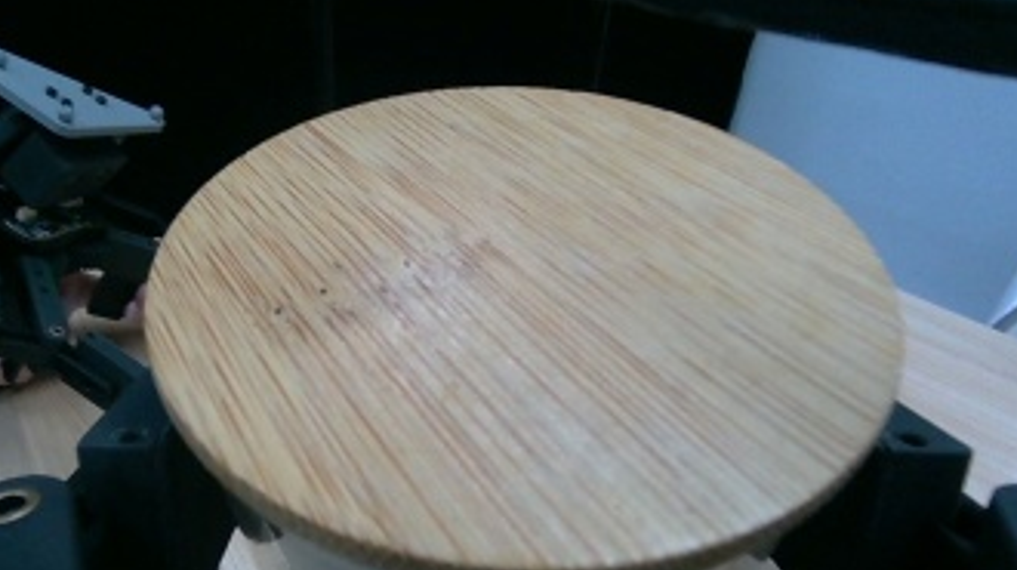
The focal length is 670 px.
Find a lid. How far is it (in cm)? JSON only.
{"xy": [528, 321], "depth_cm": 6.7}
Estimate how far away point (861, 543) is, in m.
0.072
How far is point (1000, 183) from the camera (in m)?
1.400
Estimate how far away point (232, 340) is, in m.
0.066
